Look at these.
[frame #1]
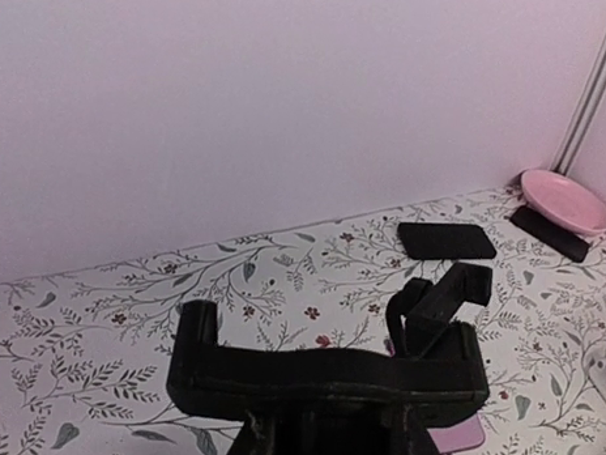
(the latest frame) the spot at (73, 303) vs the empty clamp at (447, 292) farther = the spot at (73, 303)
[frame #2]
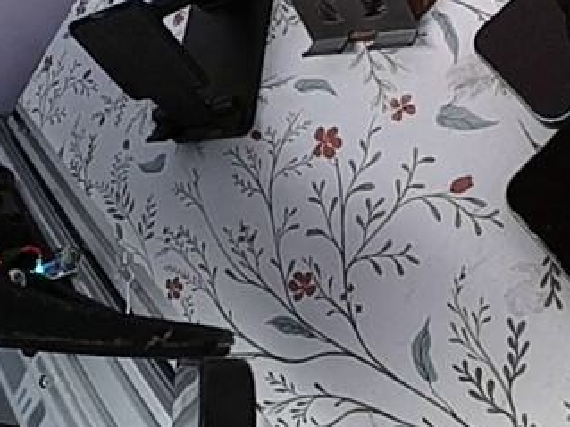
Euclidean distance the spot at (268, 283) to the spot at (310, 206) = 0.046 meters
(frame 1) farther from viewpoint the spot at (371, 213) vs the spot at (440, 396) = the spot at (371, 213)
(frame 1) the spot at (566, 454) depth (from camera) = 0.372 meters
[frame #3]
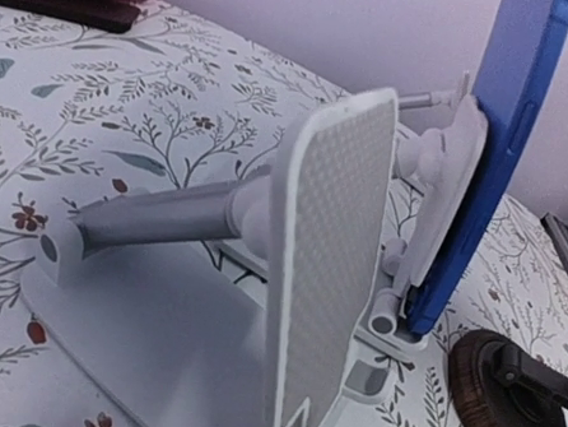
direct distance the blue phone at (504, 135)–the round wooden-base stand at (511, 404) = 0.134 meters
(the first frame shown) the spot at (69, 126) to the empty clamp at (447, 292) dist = 0.367 meters
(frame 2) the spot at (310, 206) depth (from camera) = 0.323 meters
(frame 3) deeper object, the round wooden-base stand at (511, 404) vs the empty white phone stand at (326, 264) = the round wooden-base stand
